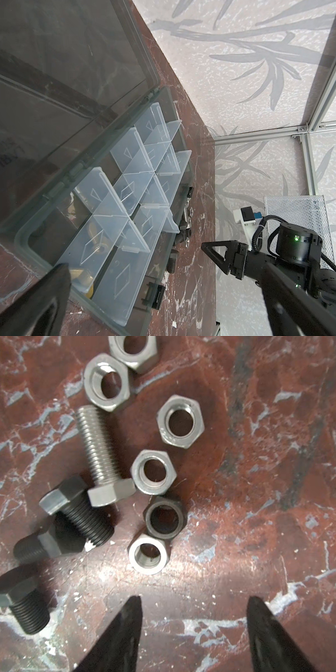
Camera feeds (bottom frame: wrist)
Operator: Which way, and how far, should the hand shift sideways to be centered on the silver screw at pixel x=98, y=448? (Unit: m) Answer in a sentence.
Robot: The left/right displacement of the silver screw at pixel x=98, y=448 relative to the tool tip is 0.049 m left.
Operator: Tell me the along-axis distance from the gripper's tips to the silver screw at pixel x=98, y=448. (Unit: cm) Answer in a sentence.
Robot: In the pointing direction, the distance still to close between the jaws and the silver screw at pixel x=98, y=448 is 5.0 cm.
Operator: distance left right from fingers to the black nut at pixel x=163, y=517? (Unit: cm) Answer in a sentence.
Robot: Taken left-right from the claw, the black nut at pixel x=163, y=517 is located 1.6 cm left.
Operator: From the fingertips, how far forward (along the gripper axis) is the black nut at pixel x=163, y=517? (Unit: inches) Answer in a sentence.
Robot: The fingertips would draw level with the black nut at pixel x=163, y=517 after a forward move of 2.0 in.
